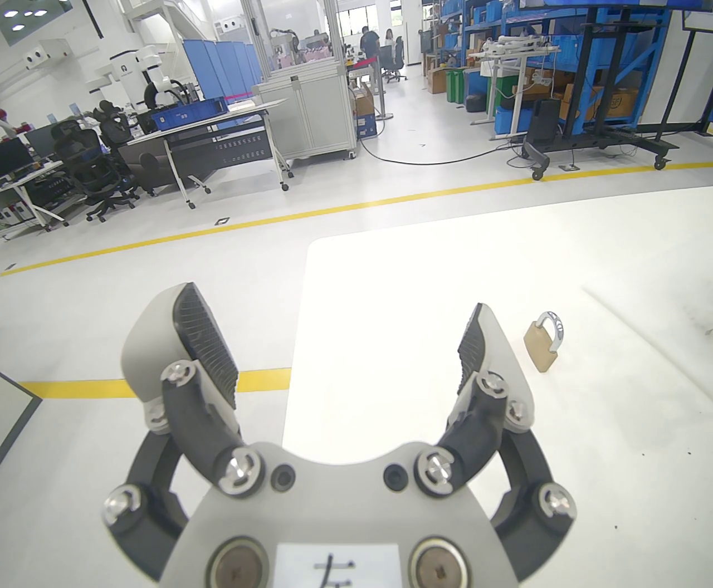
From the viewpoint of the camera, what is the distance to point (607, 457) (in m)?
0.216

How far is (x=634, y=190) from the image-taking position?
164.4cm

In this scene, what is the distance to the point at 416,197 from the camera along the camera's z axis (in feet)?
6.976

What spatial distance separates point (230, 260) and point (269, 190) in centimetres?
118.4

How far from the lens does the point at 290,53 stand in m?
2.571

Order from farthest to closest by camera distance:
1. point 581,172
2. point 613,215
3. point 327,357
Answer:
point 581,172, point 613,215, point 327,357

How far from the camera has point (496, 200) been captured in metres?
1.872

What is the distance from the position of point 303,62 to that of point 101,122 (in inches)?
105.29

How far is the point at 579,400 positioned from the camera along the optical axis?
0.833 feet

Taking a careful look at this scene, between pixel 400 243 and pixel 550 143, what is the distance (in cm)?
242.4

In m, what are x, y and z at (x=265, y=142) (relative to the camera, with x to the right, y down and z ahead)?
(-0.787, -1.472, 2.543)

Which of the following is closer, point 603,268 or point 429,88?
point 603,268

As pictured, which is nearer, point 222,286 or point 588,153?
point 222,286

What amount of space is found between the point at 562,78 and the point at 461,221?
3.194 metres

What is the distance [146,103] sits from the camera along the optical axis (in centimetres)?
292.1

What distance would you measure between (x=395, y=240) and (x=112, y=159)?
182.71 inches

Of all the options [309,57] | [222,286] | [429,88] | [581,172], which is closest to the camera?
[222,286]

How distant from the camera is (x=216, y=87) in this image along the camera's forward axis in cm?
586.5

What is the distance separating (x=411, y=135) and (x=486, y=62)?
52.46 inches

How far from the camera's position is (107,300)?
189.5 centimetres

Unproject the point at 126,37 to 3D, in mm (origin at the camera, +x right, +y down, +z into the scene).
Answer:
(-4061, -4744, 4342)

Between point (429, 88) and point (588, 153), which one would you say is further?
point (429, 88)

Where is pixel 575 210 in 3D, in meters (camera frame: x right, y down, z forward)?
(0.413, -0.152, 0.461)
